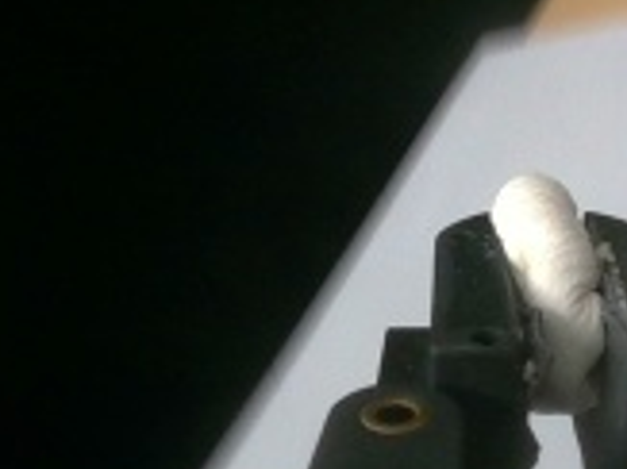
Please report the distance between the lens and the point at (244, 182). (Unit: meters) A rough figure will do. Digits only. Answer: 0.89
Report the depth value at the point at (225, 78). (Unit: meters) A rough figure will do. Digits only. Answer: 0.87
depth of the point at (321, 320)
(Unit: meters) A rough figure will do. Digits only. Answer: 0.50
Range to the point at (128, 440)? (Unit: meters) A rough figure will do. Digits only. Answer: 0.89
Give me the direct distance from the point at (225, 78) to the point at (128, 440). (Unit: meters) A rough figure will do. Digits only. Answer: 0.38
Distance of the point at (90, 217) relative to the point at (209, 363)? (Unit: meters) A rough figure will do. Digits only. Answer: 0.19
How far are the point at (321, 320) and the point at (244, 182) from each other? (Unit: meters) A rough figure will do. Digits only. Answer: 0.41
